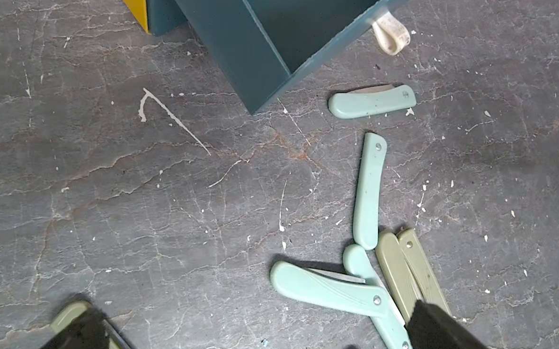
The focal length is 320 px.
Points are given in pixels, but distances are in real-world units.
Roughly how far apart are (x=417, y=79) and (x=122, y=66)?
0.29m

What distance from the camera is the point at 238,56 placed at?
149 millimetres

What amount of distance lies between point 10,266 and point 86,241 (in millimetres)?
43

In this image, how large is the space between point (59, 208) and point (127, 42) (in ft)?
0.41

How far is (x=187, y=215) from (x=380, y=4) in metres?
0.18

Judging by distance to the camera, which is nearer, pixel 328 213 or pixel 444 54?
pixel 328 213

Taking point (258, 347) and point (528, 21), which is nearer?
point (258, 347)

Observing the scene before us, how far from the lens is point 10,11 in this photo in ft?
0.68

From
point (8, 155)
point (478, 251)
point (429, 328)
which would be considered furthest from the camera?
point (478, 251)

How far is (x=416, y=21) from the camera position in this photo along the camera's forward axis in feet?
1.16

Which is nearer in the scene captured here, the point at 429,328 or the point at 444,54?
the point at 429,328

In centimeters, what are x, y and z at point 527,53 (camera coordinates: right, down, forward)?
(31.7, -14.7, 41.7)

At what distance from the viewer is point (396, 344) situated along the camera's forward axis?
27.4 centimetres

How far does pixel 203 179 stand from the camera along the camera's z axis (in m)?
0.24

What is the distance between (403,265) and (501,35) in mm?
312

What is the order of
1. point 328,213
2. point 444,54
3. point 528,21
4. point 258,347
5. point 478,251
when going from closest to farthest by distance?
point 258,347 → point 328,213 → point 478,251 → point 444,54 → point 528,21

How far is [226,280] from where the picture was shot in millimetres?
239

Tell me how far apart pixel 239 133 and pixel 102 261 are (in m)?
0.13

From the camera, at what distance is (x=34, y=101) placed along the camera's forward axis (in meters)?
0.21

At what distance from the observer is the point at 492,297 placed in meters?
0.33

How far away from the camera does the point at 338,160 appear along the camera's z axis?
0.29m

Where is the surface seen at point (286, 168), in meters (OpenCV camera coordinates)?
(0.005, -0.006, 0.269)

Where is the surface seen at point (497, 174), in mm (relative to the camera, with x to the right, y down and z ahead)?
(235, -2, 360)
